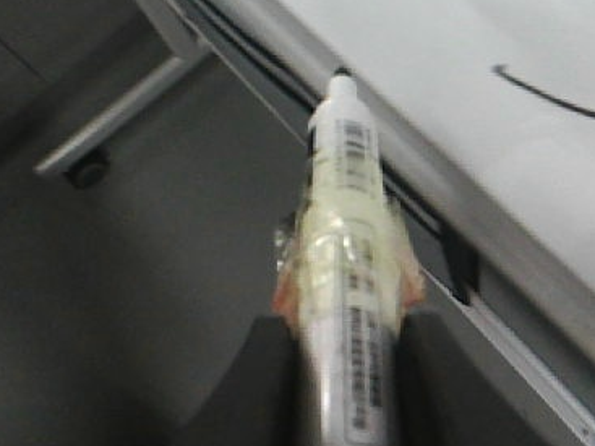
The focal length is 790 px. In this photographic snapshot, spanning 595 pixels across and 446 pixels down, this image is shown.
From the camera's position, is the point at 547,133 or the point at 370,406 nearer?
the point at 370,406

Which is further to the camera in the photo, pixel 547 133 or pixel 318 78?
pixel 318 78

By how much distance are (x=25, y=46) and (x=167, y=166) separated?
266mm

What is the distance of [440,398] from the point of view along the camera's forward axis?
0.291ft

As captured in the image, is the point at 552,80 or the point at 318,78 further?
the point at 318,78

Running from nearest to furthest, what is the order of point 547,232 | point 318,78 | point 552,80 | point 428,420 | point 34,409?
point 428,420
point 552,80
point 547,232
point 318,78
point 34,409

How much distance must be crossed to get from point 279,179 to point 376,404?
3.569 feet

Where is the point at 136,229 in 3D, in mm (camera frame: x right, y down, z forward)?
(-239, 8, 1214)

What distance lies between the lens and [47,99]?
1221 mm

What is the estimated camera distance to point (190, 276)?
3.849 feet

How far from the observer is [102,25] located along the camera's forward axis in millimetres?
1155

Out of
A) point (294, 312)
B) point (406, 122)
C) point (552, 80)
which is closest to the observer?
point (294, 312)

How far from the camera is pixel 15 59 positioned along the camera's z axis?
3.655 ft

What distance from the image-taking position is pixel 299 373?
0.105m

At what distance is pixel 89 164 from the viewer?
1245 millimetres

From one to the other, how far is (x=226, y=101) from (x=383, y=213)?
3.697 feet

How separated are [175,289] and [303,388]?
108.5 centimetres

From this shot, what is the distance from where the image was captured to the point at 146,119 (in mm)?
1268

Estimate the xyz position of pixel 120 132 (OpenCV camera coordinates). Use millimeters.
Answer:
(-277, -144, 1263)

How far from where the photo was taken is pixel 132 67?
4.033 feet

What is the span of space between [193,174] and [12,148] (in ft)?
0.938

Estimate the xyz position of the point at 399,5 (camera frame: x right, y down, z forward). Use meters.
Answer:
(0.033, -0.069, 0.248)

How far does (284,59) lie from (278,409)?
22.7cm
